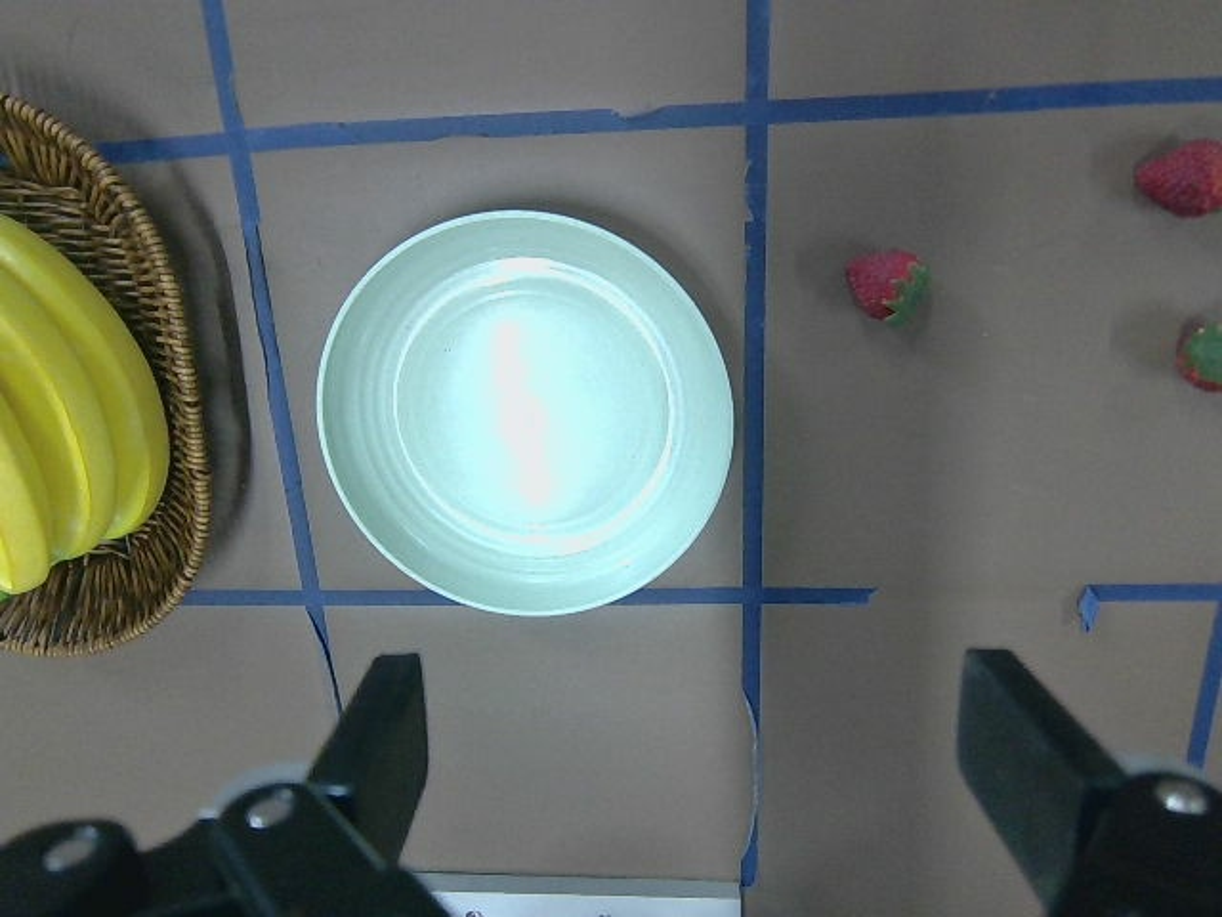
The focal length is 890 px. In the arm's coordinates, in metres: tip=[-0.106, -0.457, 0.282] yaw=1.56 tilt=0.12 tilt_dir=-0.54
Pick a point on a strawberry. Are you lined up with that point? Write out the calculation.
Strawberry: at (1180, 180)
Where the gripper would land: (697, 366)
Error right in the picture ≈ 0.197 m
Error up in the picture ≈ 0.079 m
Picture right, in the arm's axes = (cos(yaw), sin(yaw)) = (cos(1.56), sin(1.56)) = (0.011, 1.000)
Picture up, in the arm's axes = (-sin(yaw), cos(yaw)) = (-1.000, 0.011)
Move = error right × picture right + error up × picture up = 0.197 × (0.011, 1.000) + 0.079 × (-1.000, 0.011) = (-0.077, 0.198) m
Target = tip + move = (-0.106, -0.457) + (-0.077, 0.198) = (-0.183, -0.259) m
Length of the move = √((-0.077)² + 0.198²) = 0.212 m
Lined up (within 0.02 m)? 0.212 ≥ 0.02, so no
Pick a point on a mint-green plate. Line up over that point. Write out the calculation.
Mint-green plate: at (527, 409)
Where the gripper would land: (697, 366)
Error right in the picture ≈ -0.082 m
Error up in the picture ≈ -0.024 m
Picture right, in the arm's axes = (cos(yaw), sin(yaw)) = (cos(1.56), sin(1.56)) = (0.011, 1.000)
Picture up, in the arm's axes = (-sin(yaw), cos(yaw)) = (-1.000, 0.011)
Move = error right × picture right + error up × picture up = -0.082 × (0.011, 1.000) + (-0.024) × (-1.000, 0.011) = (0.023, -0.082) m
Target = tip + move = (-0.106, -0.457) + (0.023, -0.082) = (-0.083, -0.539) m
Length of the move = √(0.023² + (-0.082)²) = 0.085 m
Lined up before the move (within 0.02 m)? 0.085 ≥ 0.02, so no
